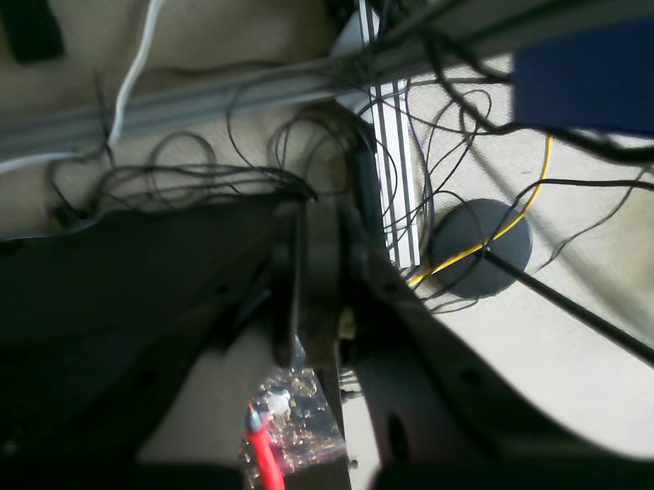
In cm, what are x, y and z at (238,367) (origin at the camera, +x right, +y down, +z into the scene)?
(-2.0, 2.7, 8.3)

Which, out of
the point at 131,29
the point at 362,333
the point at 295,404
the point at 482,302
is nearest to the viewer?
the point at 362,333

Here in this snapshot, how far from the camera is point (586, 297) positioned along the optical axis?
88.5 cm

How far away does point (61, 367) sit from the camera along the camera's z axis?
29.5 cm

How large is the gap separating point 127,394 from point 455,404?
0.051m

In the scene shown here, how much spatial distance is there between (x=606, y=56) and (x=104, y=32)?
2.221 ft

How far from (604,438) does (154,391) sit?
1.284m

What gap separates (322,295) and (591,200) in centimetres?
90.0

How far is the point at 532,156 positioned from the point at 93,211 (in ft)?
2.841

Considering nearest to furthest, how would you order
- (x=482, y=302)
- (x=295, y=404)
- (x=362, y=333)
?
1. (x=362, y=333)
2. (x=295, y=404)
3. (x=482, y=302)

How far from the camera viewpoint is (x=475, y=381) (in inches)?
2.45

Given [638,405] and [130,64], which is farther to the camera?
[638,405]

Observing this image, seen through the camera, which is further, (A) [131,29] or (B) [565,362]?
(B) [565,362]

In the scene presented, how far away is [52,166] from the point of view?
2.300 ft

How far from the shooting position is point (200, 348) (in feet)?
0.224

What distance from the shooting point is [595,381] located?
940 mm

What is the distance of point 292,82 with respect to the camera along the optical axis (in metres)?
0.645

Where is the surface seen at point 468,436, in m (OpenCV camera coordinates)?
(0.020, 0.027, 0.054)

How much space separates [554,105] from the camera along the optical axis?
18.2cm

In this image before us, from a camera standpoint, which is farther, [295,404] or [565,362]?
[565,362]

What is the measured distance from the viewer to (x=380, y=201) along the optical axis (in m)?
0.736

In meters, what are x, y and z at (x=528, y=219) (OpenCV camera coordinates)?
(0.418, -0.052, 0.812)

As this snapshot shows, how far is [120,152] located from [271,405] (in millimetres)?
594
